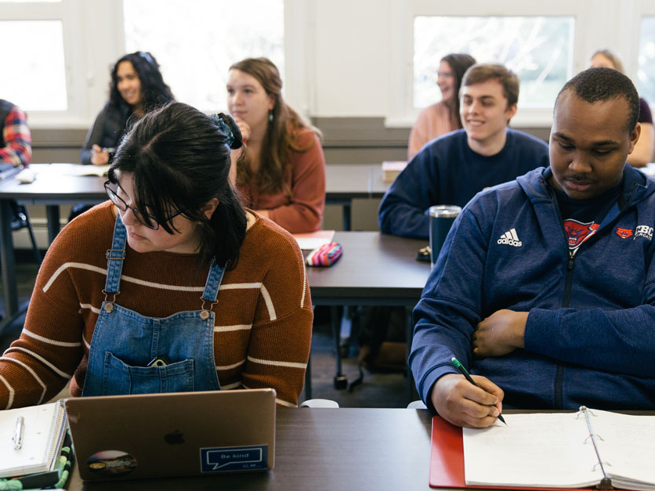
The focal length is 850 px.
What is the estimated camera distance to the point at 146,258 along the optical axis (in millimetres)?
1507

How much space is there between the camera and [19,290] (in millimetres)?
4755

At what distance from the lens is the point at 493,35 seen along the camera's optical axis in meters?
4.96

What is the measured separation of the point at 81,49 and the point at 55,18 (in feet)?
0.75

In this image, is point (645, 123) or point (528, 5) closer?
point (645, 123)

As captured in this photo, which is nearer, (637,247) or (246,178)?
(637,247)

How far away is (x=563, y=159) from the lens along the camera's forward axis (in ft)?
5.39

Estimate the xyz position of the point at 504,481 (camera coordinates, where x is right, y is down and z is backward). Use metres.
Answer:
(0.25, 0.34, -1.19)

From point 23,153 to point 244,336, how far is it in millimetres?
3139

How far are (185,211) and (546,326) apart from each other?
2.23 ft

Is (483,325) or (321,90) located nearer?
(483,325)

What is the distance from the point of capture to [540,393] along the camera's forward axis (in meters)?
1.54

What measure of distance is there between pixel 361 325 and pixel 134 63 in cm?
175

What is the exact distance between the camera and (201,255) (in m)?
1.50

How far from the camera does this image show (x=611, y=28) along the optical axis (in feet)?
16.0

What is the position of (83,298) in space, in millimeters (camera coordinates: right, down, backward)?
(-437, 96, -1523)

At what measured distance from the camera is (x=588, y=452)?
4.10ft

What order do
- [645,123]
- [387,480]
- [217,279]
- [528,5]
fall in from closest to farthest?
[387,480] → [217,279] → [645,123] → [528,5]

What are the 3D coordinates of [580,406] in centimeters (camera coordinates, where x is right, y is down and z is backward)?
(44, 28, -147)

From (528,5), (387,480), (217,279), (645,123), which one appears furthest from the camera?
(528,5)

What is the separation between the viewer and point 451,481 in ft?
3.94

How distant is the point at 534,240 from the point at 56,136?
158 inches

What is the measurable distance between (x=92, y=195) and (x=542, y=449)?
272 cm
